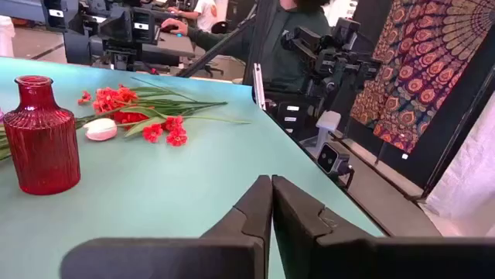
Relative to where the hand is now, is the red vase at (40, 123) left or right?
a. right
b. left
b
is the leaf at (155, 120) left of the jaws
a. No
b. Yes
b
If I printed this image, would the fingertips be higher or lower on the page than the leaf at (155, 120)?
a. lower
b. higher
a
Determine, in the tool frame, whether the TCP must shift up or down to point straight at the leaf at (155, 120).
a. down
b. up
a
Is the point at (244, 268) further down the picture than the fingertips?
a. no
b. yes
b
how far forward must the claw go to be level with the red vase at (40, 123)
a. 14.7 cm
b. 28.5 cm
a
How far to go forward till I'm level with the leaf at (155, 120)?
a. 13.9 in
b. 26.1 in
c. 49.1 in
a
